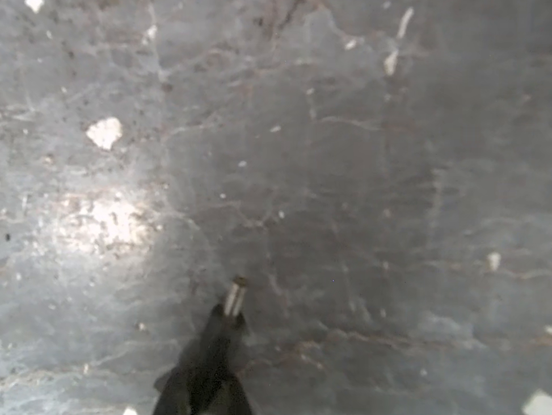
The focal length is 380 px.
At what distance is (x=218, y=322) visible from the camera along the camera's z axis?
0.092 metres

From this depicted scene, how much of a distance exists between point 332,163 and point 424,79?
0.071 ft

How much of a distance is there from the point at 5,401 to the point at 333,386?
3.52 inches

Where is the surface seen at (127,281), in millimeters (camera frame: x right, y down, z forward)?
(-36, 17, 87)

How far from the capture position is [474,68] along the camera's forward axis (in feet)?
0.245

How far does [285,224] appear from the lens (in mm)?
84

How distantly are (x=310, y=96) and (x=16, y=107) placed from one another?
0.062 metres

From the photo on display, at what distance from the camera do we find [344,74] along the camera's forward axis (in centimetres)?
7.4

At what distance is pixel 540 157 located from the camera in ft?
0.266

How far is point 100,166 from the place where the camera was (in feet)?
0.254

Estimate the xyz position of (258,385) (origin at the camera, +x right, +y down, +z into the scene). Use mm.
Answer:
(-5, 41, 98)

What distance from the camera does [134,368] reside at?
0.096 meters

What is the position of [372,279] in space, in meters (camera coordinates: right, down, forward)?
(0.020, 0.014, 0.089)

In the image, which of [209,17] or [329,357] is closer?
[209,17]

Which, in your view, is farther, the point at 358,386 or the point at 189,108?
the point at 358,386

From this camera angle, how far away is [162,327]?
9.2cm

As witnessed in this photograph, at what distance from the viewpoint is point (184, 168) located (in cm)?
7.9

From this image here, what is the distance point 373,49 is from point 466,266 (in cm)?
4.7

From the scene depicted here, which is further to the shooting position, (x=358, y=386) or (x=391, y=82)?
(x=358, y=386)
